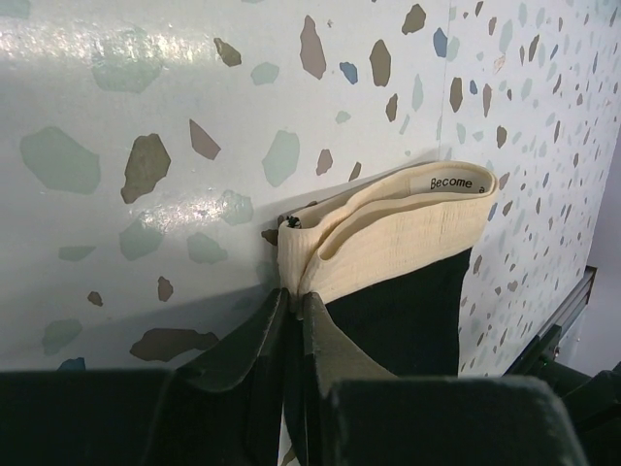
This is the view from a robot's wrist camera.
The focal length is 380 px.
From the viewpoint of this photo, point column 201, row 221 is 0.124 meters away.
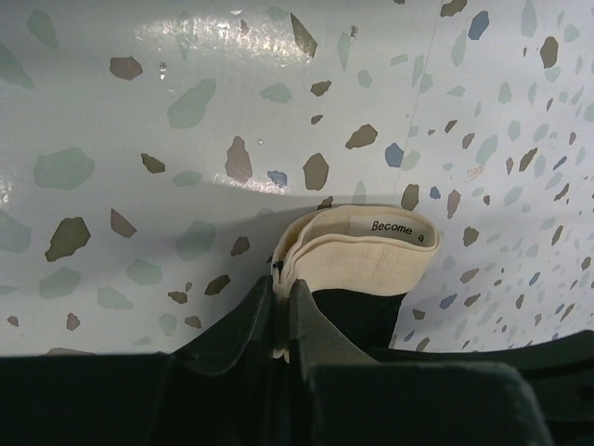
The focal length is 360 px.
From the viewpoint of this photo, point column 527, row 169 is 0.267 meters away.
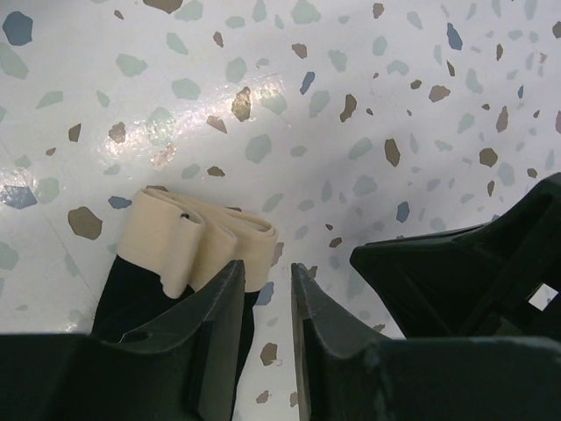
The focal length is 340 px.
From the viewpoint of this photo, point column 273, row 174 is 0.219 meters away.
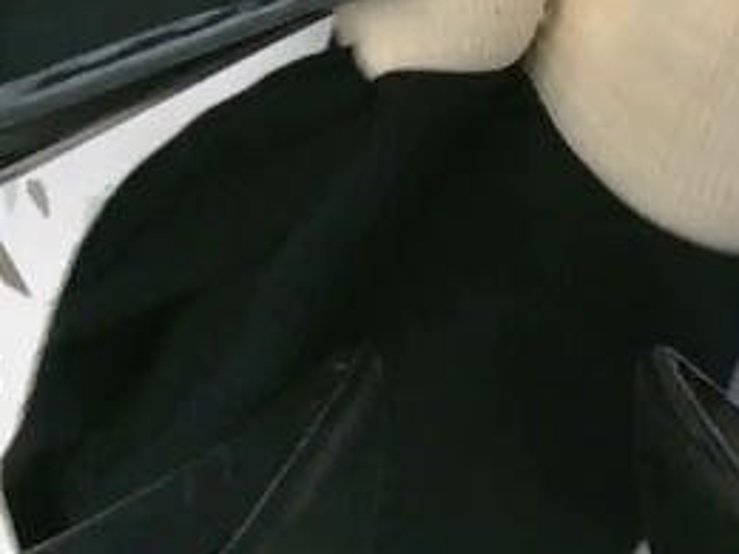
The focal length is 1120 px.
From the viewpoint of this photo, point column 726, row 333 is 0.161 meters away.
